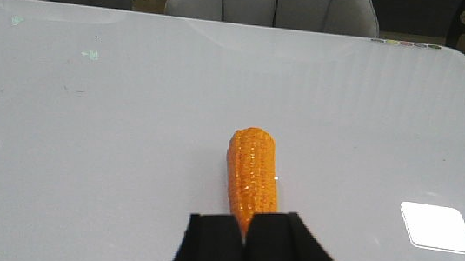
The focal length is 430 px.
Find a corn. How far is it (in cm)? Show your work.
Location: (252, 175)
Endpoints: (228, 183), (276, 181)
Apparent span = √((276 − 228)² + (183 − 181)²) = 48 px
Real span ≈ 4.1 cm
Distance from the camera = focal length × real span / apparent span = 430 × 4.1 / 48 = 36.7 cm
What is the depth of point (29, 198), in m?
0.366
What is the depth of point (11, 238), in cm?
32.6
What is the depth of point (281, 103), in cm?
57.5
